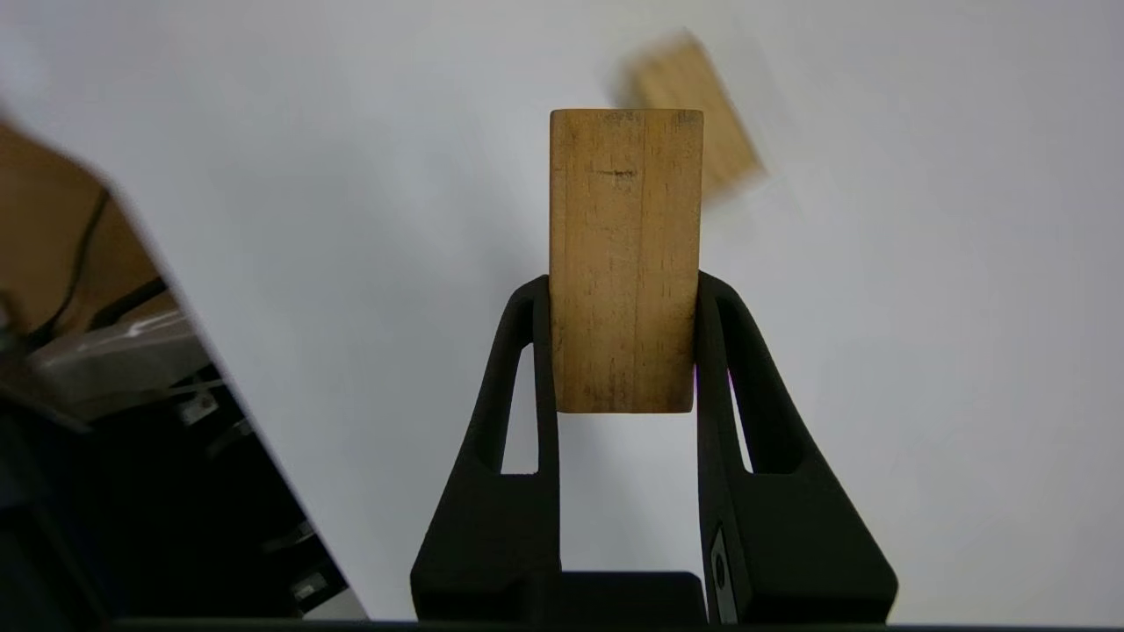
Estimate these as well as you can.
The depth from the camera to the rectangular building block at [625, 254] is 0.120 metres.
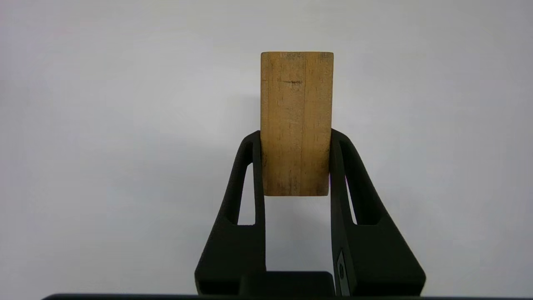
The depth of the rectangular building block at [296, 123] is 0.121 metres.
